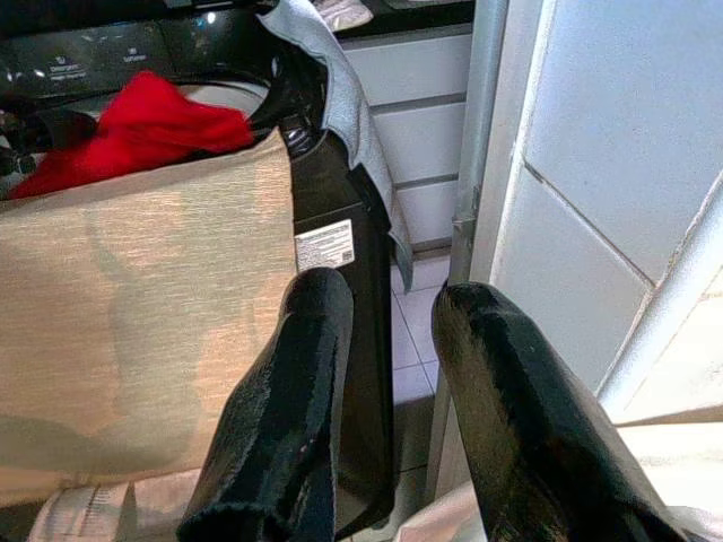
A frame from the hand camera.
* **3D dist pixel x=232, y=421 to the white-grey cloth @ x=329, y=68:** 0.35 meters
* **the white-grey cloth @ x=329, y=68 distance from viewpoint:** 0.37 meters
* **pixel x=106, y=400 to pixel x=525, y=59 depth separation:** 0.15 meters
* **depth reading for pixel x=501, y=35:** 0.26 meters
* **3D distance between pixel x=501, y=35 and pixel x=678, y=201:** 0.14 meters
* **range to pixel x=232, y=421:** 0.06 meters
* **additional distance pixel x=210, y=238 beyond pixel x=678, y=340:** 0.13 meters
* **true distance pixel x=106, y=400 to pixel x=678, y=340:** 0.42 meters
